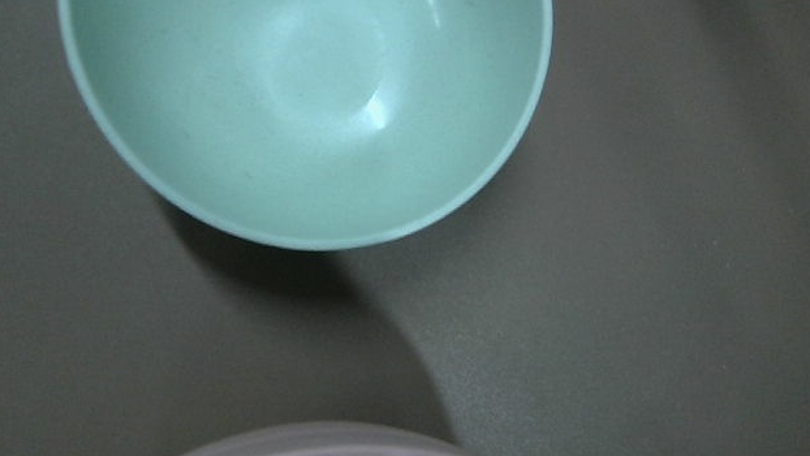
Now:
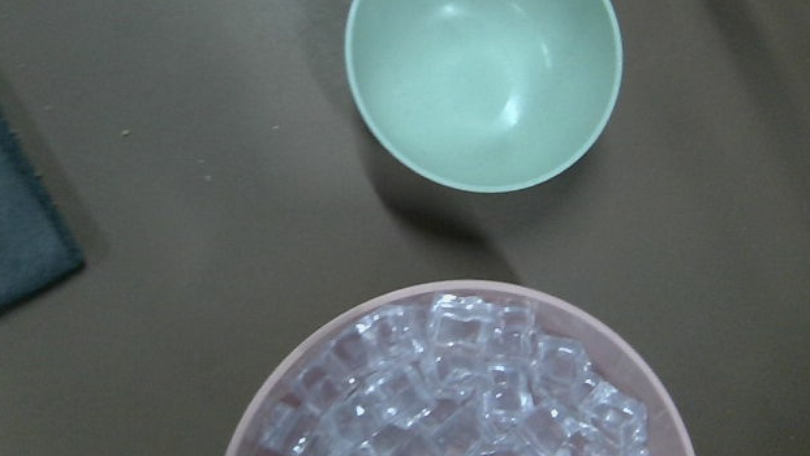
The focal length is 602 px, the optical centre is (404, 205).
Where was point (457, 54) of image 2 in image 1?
[297, 9]
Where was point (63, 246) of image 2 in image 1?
out of view
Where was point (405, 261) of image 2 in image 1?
[237, 340]
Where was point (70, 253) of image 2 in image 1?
out of view
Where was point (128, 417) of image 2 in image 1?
out of view
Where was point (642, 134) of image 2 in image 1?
[578, 121]
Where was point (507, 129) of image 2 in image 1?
[381, 126]
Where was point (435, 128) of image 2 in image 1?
[268, 130]
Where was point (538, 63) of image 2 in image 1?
[424, 20]
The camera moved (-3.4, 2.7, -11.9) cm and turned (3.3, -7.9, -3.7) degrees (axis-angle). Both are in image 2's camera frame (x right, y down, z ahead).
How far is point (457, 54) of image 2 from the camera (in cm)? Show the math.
Match in image 1: (297, 9)
Lens distortion: small
Without the rotation = (297, 9) rotated by (-3.3, 7.9, 3.7) degrees = (393, 45)
Parallax in x = 393 − 457 = -64 px
Pixels from centre = 393 − 404 = -11 px
Depth = (focal length × move right − pixels from centre × move ahead) ÷ parallax = (602 × (-3.4) − (-11) × (-11.9)) ÷ (-64) = (-2046.8 − 130.9) ÷ (-64) = -2177.7 ÷ (-64) = 34.0 cm
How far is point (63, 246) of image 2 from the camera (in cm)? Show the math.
Match in image 1: out of view, so can't triangulate
Estimated depth ≈ 31.3 cm
